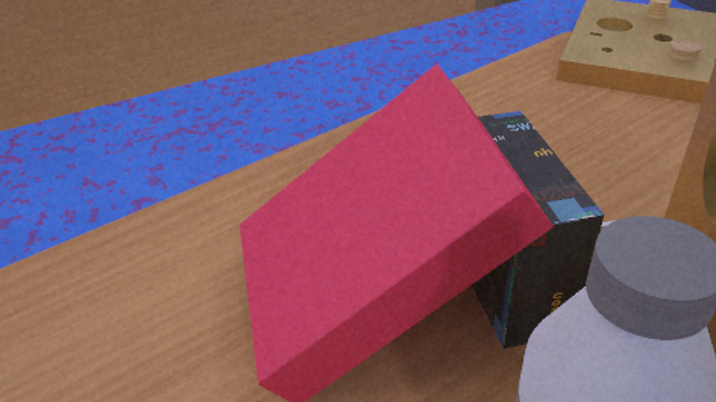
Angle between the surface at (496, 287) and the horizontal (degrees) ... 90
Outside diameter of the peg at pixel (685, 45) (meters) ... 0.023
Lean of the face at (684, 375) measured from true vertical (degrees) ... 26
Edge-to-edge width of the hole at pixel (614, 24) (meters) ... 0.030
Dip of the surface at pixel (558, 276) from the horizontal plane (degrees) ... 90
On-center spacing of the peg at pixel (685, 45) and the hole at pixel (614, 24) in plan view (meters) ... 0.070
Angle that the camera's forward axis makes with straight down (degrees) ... 53
